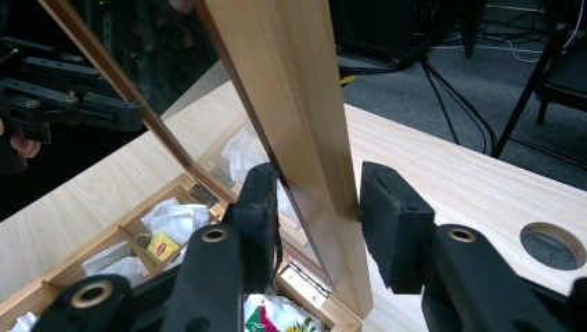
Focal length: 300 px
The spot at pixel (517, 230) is 0.0cm above the tabletop.
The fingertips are 20.6cm off the tabletop.
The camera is 29.1cm above the tabletop.
